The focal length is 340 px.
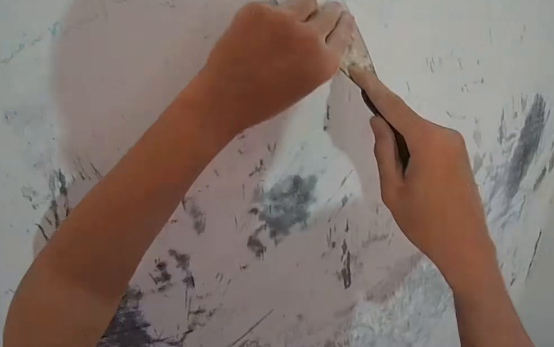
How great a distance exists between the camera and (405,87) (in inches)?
15.56

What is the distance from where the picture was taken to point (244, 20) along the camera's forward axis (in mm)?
211

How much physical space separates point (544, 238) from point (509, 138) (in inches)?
25.01

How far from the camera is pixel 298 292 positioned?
467 mm

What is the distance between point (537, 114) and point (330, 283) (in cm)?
56.8

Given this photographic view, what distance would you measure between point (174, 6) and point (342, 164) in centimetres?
25.6

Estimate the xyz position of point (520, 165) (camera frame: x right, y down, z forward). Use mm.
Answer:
(526, -13, 614)

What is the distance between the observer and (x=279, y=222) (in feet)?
1.319

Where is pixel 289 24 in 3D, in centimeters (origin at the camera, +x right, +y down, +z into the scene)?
(0.6, -9.7, 21.1)

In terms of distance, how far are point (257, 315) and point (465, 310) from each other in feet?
0.995

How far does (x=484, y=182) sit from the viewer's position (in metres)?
0.566

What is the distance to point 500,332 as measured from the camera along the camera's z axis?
0.207 m

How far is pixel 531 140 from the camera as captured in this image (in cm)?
60.3

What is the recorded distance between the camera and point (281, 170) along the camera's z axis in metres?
0.374

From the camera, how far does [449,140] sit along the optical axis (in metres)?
0.211

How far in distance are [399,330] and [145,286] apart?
54.3 cm

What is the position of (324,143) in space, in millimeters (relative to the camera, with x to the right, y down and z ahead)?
(53, -34, 380)

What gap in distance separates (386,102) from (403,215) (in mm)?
83
